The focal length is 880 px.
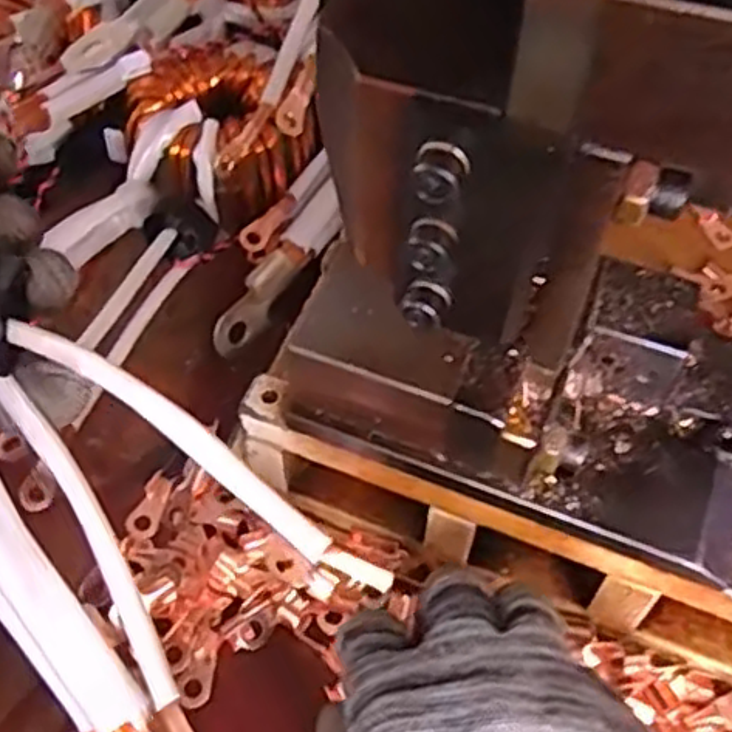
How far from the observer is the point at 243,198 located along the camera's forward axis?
0.377m

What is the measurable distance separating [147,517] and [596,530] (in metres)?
0.161

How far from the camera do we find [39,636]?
0.215m

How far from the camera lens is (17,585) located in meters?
0.213

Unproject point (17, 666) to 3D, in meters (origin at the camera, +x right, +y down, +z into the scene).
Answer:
(-0.117, 0.099, 0.295)

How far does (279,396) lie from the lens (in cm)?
28.8

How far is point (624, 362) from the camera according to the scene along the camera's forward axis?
26.4cm

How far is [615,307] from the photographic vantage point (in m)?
0.260

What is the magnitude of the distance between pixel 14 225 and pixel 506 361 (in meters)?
0.136

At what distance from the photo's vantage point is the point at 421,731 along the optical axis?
21.4 cm

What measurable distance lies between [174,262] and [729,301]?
22.6 cm

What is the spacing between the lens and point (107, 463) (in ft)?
1.140

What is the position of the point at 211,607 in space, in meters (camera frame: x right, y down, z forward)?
(-0.054, 0.081, 0.306)

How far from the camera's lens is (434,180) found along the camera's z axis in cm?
16.2

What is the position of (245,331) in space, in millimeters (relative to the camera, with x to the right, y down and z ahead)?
(-52, -15, 366)
